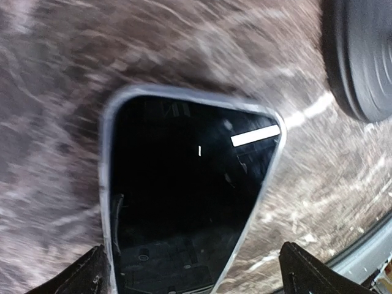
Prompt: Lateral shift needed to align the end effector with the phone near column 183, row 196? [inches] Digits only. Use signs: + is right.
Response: -0.2

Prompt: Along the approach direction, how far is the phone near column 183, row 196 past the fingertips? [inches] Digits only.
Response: 0.6

